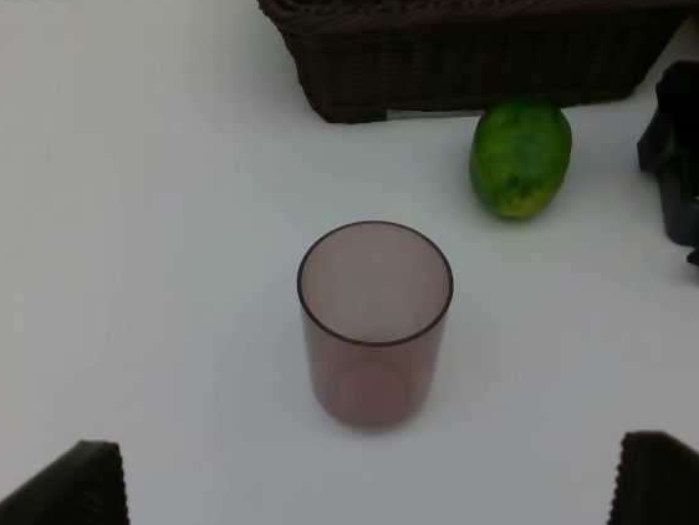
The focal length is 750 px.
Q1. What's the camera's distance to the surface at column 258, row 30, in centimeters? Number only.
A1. 61.2

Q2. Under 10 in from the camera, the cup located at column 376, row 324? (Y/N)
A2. N

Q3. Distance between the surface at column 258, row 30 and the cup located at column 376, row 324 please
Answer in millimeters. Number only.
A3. 324

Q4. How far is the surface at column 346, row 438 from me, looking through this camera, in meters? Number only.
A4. 0.401

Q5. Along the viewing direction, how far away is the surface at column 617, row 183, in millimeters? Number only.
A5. 511

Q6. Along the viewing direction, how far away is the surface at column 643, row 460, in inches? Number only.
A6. 4.2

